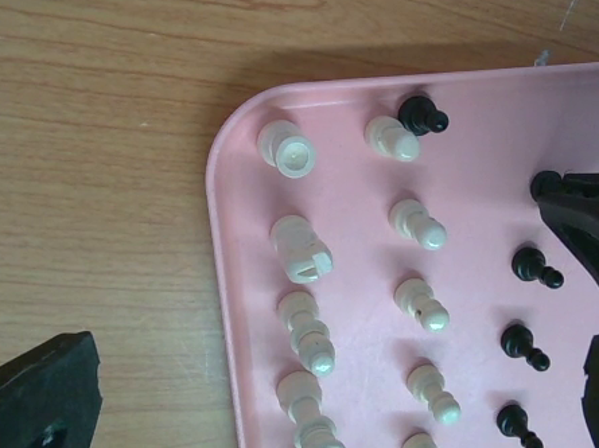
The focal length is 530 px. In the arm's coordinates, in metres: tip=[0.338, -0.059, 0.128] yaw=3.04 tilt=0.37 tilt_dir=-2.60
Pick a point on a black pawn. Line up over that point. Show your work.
Black pawn: at (512, 421)
Where the gripper would land: (254, 206)
Gap right in the image ≈ 0.120 m
Gap up in the image ≈ -0.117 m
Image right, in the arm's axes = (cos(yaw), sin(yaw)) = (cos(3.04), sin(3.04)) = (-0.995, 0.101)
Image up, in the arm's axes = (-sin(yaw), cos(yaw)) = (-0.101, -0.995)
Move = gap right × image right + gap up × image up = 0.120 × (-0.995, 0.101) + (-0.117) × (-0.101, -0.995) = (-0.108, 0.129) m
New position = tip + move = (0.338, -0.059) + (-0.108, 0.129) = (0.230, 0.070) m
Length of the move = √((-0.108)² + 0.129²) = 0.168 m
Lined up already (within 0.02 m)? 0.168 ≥ 0.02, so no
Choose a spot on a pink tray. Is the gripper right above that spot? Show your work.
Pink tray: at (587, 116)
Where the gripper would land: (254, 206)
Gap right in the image ≈ 0.149 m
Gap up in the image ≈ 0.030 m
Image right, in the arm's axes = (cos(yaw), sin(yaw)) = (cos(3.04), sin(3.04)) = (-0.995, 0.101)
Image up, in the arm's axes = (-sin(yaw), cos(yaw)) = (-0.101, -0.995)
Move = gap right × image right + gap up × image up = 0.149 × (-0.995, 0.101) + 0.030 × (-0.101, -0.995) = (-0.151, -0.015) m
New position = tip + move = (0.338, -0.059) + (-0.151, -0.015) = (0.187, -0.074) m
Length of the move = √((-0.151)² + (-0.015)²) = 0.152 m
Lined up (within 0.02 m)? 0.152 ≥ 0.02, so no
